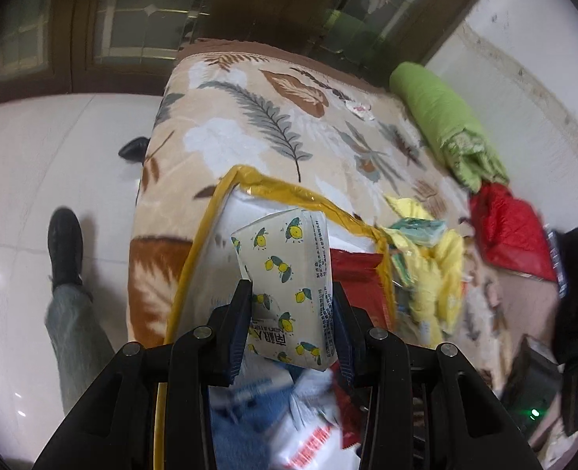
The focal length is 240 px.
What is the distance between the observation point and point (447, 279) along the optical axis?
270 mm

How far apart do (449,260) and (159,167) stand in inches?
15.19

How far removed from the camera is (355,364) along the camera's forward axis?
0.224 ft

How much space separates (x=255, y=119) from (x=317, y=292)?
0.956 ft

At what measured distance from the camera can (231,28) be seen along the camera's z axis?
26.77 inches

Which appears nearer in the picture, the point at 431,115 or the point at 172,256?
the point at 172,256

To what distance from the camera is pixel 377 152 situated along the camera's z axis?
0.435m

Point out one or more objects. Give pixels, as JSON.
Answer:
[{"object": "lemon-print tissue pack", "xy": [288, 284]}]

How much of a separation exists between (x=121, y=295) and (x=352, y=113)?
0.704m

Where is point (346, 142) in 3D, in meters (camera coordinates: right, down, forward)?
(0.100, -0.159, 0.390)

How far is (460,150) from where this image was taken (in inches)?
17.44

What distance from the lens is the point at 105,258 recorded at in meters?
0.508

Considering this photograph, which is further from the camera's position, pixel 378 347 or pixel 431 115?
pixel 431 115

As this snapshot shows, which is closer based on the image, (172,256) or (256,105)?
(172,256)

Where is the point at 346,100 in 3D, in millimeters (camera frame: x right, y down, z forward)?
(132, -311, 488)

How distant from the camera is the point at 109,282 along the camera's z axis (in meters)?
0.491

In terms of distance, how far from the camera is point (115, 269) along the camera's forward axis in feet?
1.678

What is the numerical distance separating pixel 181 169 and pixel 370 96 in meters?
0.597
